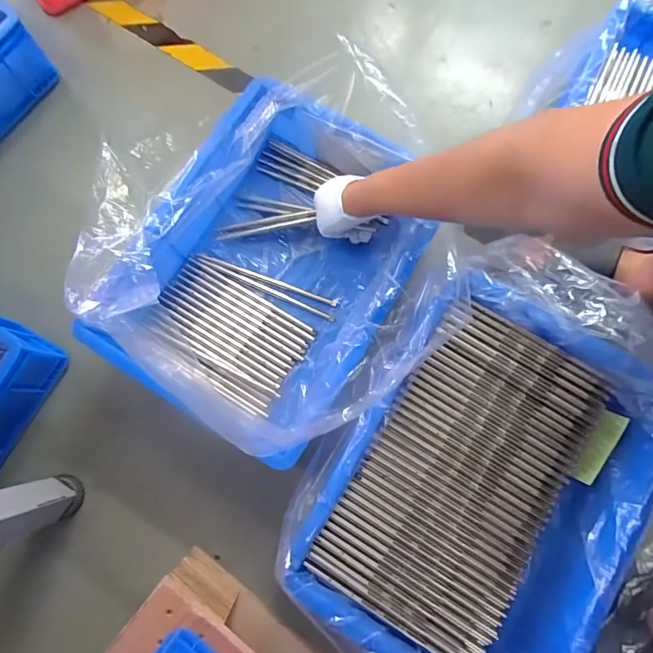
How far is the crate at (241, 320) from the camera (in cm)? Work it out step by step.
Edges: (364, 128), (179, 408)
Real size ~ 42.9 cm
Size in pixels = sqrt((364 - 179)**2 + (408 - 128)**2) = 336 px
Focal length ~ 430 px
Depth = focal length * real size / size in pixels = 430 * 42.9 / 336 = 54.9 cm
